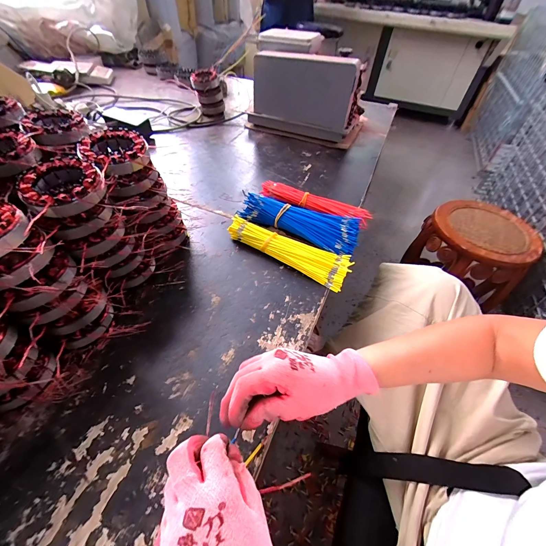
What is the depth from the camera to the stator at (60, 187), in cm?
33.7
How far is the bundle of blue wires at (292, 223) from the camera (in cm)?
55.5
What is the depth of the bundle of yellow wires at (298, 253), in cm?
51.0
